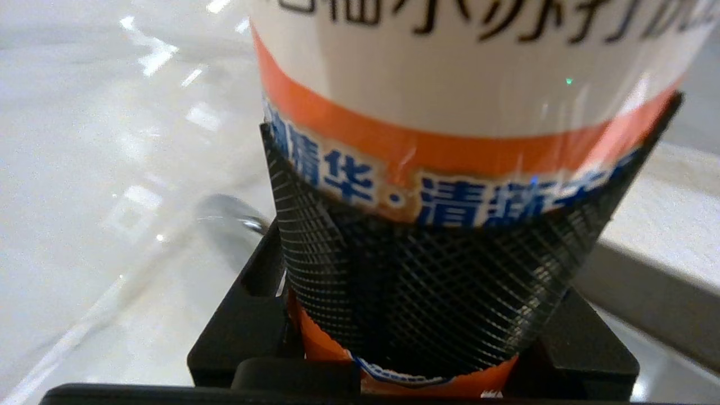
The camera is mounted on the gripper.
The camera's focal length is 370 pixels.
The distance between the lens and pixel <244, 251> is 17.3 in.
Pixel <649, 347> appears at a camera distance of 18.5 in.
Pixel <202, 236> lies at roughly 16.8 in from the camera.
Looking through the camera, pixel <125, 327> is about 15.2 in away.
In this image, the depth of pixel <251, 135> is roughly 16.5 in.
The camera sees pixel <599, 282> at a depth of 17.7 in.
